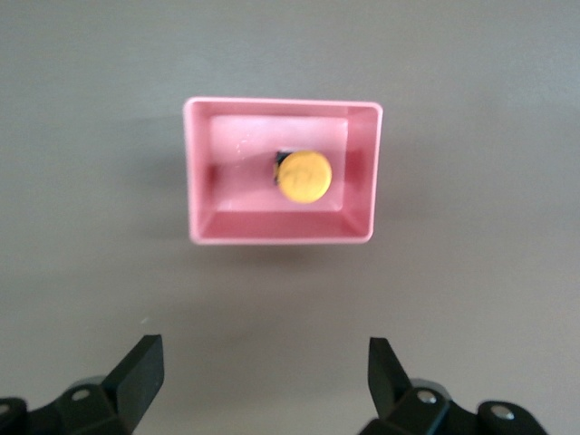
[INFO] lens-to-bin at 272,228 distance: 30.4 cm.
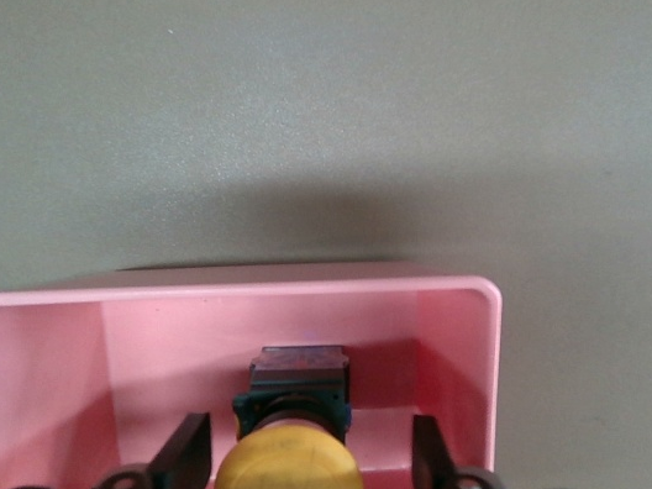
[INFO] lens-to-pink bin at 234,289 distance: 12.8 cm.
